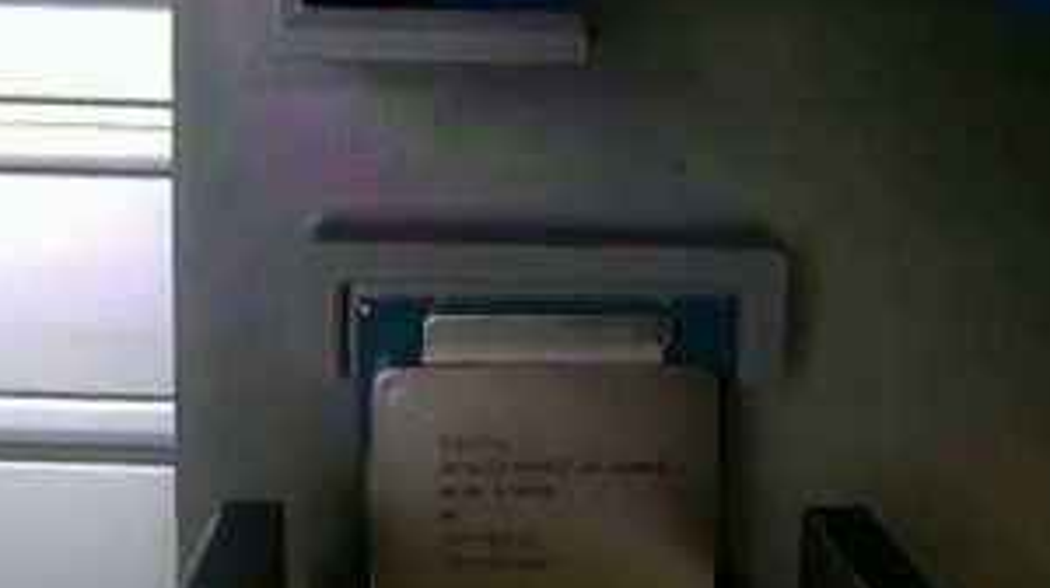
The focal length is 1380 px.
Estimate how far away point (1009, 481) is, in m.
0.177
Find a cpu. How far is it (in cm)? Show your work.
Pixel: (551, 505)
Opposite edges: (363, 474), (724, 478)
Span in the image = √((724 - 363)² + (478 - 474)²) = 361 px
Actual span ≈ 4.3 cm
Distance = focal length · actual span / span in the image = 1380 · 4.3 / 361 = 16.4 cm
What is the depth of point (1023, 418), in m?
0.176
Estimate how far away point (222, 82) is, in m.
0.171
